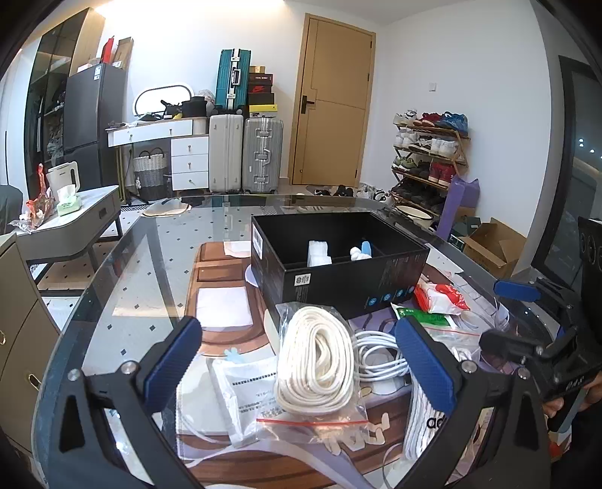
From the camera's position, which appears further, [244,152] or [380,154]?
[380,154]

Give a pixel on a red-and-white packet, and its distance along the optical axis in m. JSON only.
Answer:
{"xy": [442, 299], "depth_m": 0.231}

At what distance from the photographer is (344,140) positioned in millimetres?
2535

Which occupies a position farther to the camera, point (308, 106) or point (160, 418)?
point (308, 106)

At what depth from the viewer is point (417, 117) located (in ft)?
5.140

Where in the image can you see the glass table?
(151, 271)

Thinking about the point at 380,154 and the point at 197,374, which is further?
the point at 380,154

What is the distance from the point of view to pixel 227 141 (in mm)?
1766

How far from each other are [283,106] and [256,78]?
1.698 feet

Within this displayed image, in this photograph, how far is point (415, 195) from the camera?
1.707 meters

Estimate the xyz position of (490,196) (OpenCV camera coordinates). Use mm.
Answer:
(1352, -379, 1202)

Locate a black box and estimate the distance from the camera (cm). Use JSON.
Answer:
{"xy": [339, 278], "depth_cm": 19.5}

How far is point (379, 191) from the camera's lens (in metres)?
2.220

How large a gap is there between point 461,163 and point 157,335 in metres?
1.902

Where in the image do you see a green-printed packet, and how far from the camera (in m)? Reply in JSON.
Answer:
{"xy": [429, 318], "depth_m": 0.228}

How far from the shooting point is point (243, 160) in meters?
1.904

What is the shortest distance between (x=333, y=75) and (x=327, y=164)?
1.134 m

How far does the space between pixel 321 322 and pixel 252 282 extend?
0.418 ft

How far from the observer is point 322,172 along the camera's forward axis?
2671mm

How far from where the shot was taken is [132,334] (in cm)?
17.8

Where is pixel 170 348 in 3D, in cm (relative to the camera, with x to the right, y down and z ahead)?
(-5.3, 4.0, 7.8)

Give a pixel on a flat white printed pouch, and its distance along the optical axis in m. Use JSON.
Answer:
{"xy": [245, 391], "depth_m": 0.136}
